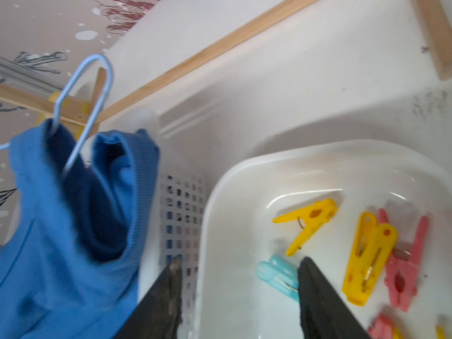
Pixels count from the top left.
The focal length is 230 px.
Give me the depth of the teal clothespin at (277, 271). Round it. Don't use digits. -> Eighteen centimetres.
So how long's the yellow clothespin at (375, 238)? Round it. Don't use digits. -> Five centimetres.
